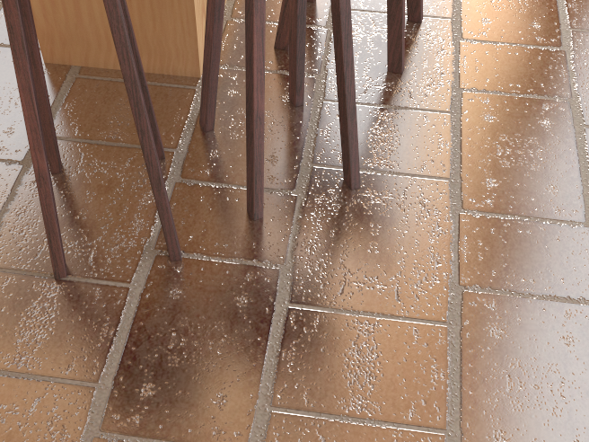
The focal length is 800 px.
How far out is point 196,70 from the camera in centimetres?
262

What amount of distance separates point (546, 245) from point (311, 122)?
80 cm

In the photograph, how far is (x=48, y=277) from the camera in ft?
6.81

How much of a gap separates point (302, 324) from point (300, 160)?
594mm

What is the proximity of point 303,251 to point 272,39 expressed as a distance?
96cm

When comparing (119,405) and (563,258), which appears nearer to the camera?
(119,405)

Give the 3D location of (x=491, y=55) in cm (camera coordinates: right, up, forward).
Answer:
(67, 56, 275)

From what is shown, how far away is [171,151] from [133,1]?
1.58 ft

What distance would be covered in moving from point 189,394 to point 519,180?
1162 mm

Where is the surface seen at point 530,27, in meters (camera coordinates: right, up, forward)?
(0.83, 0.68, 2.87)

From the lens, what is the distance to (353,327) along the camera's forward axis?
1.99 m

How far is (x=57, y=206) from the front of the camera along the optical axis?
225 centimetres

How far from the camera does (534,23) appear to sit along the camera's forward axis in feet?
9.46

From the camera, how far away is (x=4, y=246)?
2.14m

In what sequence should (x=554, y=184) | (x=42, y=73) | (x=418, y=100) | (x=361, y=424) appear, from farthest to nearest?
(x=418, y=100) > (x=554, y=184) > (x=42, y=73) > (x=361, y=424)

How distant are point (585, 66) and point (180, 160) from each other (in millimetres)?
1403

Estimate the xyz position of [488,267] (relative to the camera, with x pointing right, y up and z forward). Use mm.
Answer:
(518, -124, 2130)

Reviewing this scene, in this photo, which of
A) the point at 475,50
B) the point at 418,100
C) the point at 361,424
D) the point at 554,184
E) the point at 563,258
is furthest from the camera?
the point at 475,50

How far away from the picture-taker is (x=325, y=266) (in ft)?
6.95

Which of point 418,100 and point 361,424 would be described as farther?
point 418,100

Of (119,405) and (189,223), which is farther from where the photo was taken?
(189,223)

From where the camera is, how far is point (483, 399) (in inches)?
73.3

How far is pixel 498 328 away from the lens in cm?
200
